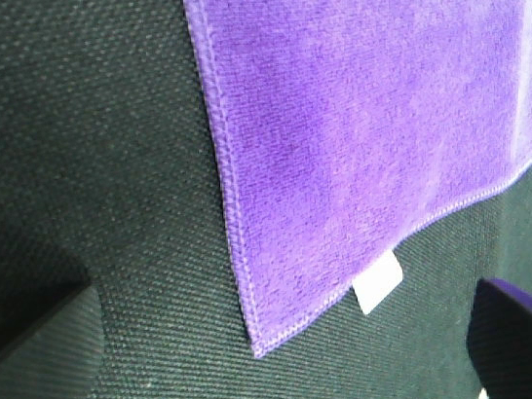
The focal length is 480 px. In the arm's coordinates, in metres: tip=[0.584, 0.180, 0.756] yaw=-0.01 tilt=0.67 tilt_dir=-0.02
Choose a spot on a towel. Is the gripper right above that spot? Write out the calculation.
Towel: at (376, 103)
Going straight down, the gripper lands at: (221, 267)
Gap right in the image ≈ 0.067 m
Gap up in the image ≈ 0.041 m
Image right, in the arm's axes = (cos(yaw), sin(yaw)) = (cos(-0.01), sin(-0.01)) = (1.000, -0.010)
Image up, in the arm's axes = (-sin(yaw), cos(yaw)) = (0.010, 1.000)
Move = gap right · image right + gap up · image up = 0.067 · (1.000, -0.010) + 0.041 · (0.010, 1.000) = (0.067, 0.040) m
Target = tip + move = (0.584, 0.180) + (0.067, 0.040) = (0.651, 0.220) m
Distance to move = √(0.067² + 0.040²) = 0.078 m
Lined up (within 0.02 m)? 0.078 ≥ 0.02, so no
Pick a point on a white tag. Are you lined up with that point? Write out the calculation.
White tag: at (378, 280)
Going straight down, the gripper lands at: (221, 267)
Gap right in the image ≈ 0.077 m
Gap up in the image ≈ -0.035 m
Image right, in the arm's axes = (cos(yaw), sin(yaw)) = (cos(-0.01), sin(-0.01)) = (1.000, -0.010)
Image up, in the arm's axes = (-sin(yaw), cos(yaw)) = (0.010, 1.000)
Move = gap right · image right + gap up · image up = 0.077 · (1.000, -0.010) + (-0.035) · (0.010, 1.000) = (0.077, -0.036) m
Target = tip + move = (0.584, 0.180) + (0.077, -0.036) = (0.661, 0.144) m
Distance to move = √(0.077² + (-0.036)²) = 0.085 m
Lined up (within 0.02 m)? 0.085 ≥ 0.02, so no
